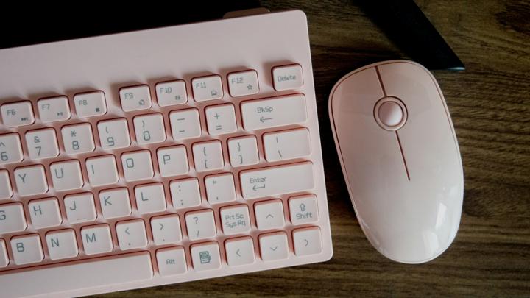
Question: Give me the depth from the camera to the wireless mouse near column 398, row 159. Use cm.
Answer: The camera sees the wireless mouse near column 398, row 159 at a depth of 41.5 centimeters.

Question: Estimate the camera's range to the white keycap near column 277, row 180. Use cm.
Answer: The distance between the lens and the white keycap near column 277, row 180 is 40.6 centimeters.

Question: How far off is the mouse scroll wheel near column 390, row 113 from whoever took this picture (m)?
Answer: The mouse scroll wheel near column 390, row 113 lies at roughly 0.412 meters from the camera.

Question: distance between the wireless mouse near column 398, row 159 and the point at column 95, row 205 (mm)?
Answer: The 3D distance between the wireless mouse near column 398, row 159 and the point at column 95, row 205 comes to 160 millimeters.

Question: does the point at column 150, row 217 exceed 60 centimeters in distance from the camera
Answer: No.

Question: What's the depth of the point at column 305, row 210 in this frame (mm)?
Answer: The distance from the camera to the point at column 305, row 210 is 411 millimeters.

